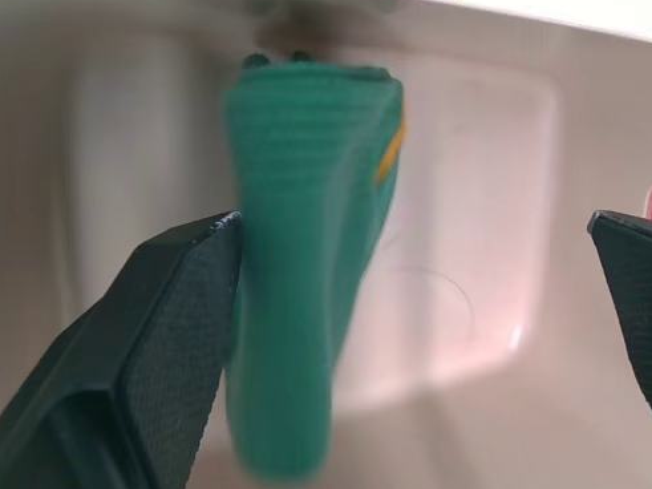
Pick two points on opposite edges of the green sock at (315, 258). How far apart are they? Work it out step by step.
True size ≈ 9.3 cm
Opposite edges: (315, 60), (316, 470)
Size in pixels = √((316 − 315)² + (470 − 60)²) = 410 px
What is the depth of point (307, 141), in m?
0.101
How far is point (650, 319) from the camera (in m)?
0.083
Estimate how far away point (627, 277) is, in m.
0.091
